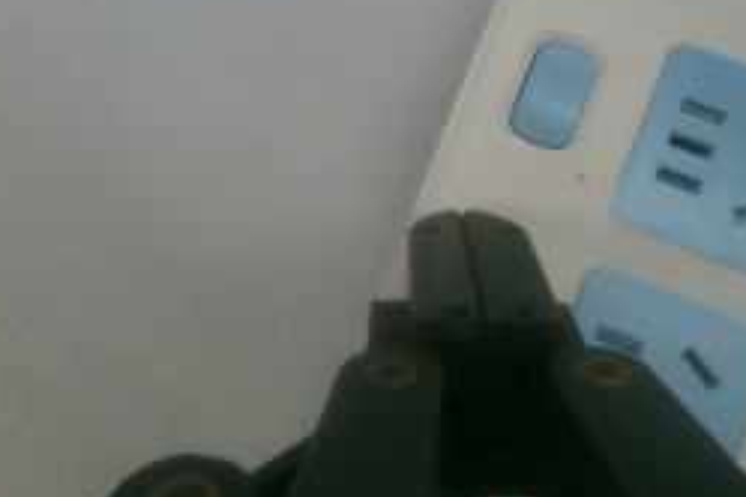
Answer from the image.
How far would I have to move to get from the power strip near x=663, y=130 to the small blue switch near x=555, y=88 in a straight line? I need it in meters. 0.020 m
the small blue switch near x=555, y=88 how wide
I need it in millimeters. 11 mm
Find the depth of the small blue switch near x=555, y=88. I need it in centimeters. 11.5 cm
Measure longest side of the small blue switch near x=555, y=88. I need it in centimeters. 1.8 cm
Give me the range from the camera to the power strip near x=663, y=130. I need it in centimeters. 11.3 cm
